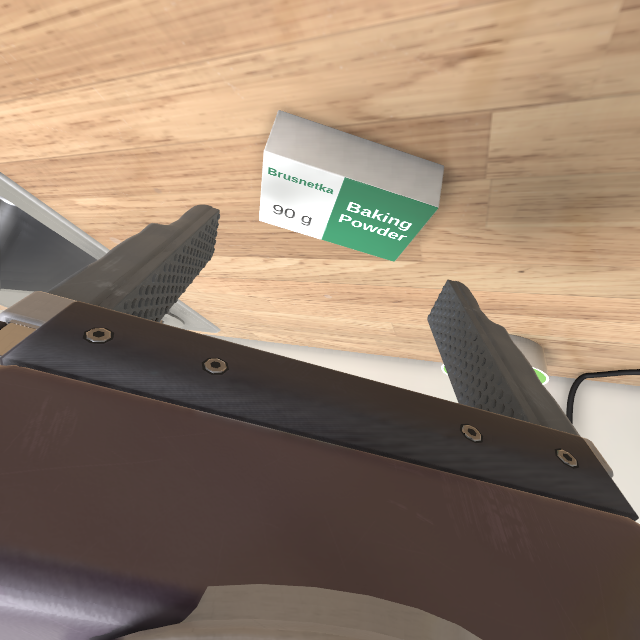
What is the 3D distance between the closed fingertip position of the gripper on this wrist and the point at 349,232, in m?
0.051

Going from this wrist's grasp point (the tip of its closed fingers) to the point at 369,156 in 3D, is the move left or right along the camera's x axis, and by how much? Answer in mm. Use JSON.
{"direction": "right", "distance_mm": 20}

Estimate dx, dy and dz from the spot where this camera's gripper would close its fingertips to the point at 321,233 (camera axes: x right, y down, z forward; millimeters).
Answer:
(-4, -28, 49)

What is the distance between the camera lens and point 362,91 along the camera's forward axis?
171 mm

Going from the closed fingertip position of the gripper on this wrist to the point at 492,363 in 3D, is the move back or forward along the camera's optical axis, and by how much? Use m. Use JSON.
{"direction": "back", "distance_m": 0.057}

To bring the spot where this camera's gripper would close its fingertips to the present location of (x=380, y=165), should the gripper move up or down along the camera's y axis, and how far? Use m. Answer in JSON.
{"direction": "up", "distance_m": 0.052}

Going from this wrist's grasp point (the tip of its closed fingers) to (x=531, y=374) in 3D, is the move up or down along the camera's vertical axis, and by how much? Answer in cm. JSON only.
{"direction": "down", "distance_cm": 4.3}

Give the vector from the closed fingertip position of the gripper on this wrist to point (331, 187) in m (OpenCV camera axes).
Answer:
(0.001, -0.042, 0.008)

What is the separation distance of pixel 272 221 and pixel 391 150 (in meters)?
0.080

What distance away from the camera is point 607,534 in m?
0.061

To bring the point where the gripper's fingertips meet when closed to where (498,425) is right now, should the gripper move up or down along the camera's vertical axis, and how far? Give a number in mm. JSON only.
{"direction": "down", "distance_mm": 47}

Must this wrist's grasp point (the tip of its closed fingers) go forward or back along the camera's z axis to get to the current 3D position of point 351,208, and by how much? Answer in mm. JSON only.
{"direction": "forward", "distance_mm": 20}

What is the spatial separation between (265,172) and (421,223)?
8.6 cm

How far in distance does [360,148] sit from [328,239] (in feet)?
0.198

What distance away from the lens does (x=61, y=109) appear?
0.224m

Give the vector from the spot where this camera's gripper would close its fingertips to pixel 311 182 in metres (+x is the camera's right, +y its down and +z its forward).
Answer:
(-0.009, -0.044, 0.008)

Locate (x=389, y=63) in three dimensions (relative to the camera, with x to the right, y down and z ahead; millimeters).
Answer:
(29, -106, 157)

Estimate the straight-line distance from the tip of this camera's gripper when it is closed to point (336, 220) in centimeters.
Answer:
4.6

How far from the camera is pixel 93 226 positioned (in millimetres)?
357

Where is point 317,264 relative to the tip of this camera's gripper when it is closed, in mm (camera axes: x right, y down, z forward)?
(-7, -23, 145)
